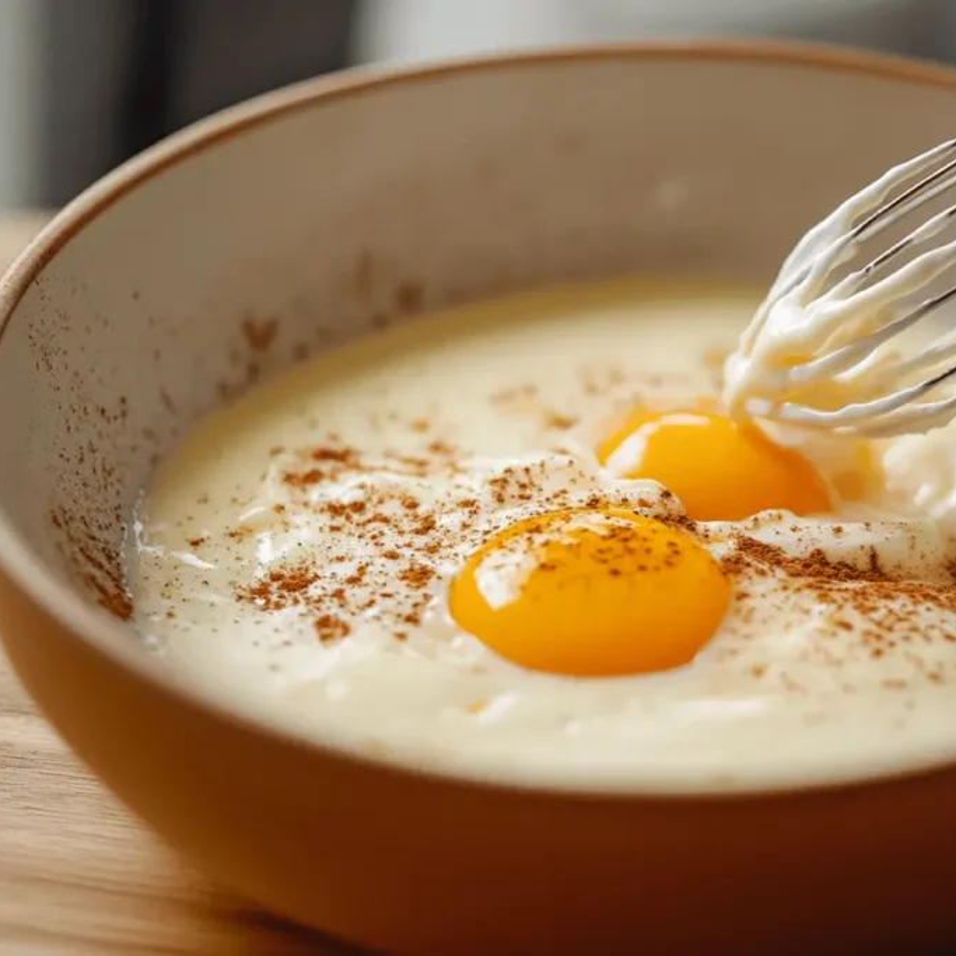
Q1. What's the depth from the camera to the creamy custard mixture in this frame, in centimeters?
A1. That's 36.4 cm.

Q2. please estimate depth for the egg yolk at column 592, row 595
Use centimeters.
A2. 35.6 cm, roughly.

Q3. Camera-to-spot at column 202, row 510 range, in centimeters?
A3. Close to 39.7 cm.

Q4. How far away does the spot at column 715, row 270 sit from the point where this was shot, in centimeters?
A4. The spot at column 715, row 270 sits about 46.7 cm away.

